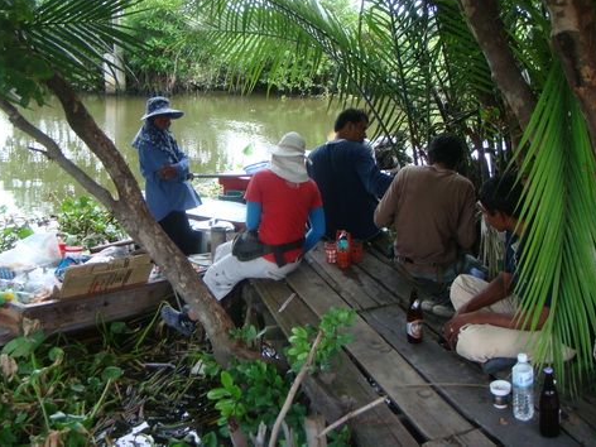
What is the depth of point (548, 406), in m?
2.289
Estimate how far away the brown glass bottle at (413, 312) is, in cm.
307.6
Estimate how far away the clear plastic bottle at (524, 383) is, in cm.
238.5
